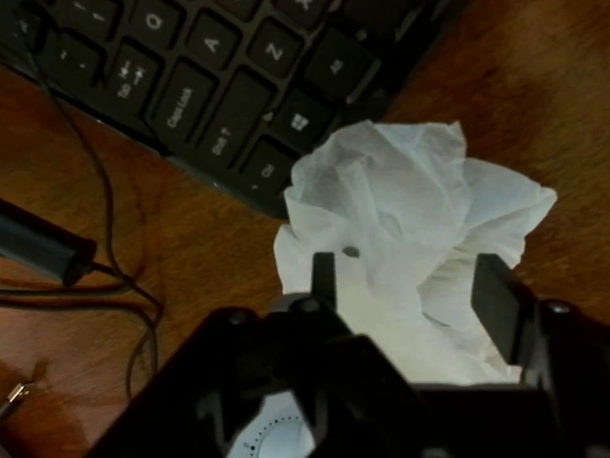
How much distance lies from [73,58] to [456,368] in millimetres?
185

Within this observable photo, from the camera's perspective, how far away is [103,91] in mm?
177

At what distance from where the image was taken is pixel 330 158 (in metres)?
0.164

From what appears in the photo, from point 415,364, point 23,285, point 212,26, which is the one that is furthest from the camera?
point 23,285

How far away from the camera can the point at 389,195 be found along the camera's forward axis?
0.538 feet

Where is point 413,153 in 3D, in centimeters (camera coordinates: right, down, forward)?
(3.7, -2.6, 15.9)

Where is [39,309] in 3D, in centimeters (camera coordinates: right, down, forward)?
(-15.5, 4.7, 27.7)

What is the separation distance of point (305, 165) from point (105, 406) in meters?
0.252

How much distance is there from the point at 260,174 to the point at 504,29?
0.332 ft

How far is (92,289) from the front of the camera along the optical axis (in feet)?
0.865

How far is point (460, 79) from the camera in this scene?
169mm

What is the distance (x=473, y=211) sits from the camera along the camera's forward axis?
172 mm

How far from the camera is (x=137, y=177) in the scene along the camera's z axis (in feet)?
0.720

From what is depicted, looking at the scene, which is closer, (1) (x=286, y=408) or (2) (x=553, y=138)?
(2) (x=553, y=138)

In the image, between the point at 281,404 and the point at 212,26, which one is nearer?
the point at 212,26

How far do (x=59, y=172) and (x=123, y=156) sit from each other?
37mm

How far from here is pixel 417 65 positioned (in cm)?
15.8

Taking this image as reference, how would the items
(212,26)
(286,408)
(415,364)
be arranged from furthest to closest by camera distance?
(286,408) > (415,364) > (212,26)

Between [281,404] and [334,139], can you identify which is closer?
[334,139]

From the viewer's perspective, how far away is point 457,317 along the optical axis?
18.8cm

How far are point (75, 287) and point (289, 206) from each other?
16.4cm

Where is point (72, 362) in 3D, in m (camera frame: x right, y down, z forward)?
(-0.149, 0.086, 0.303)
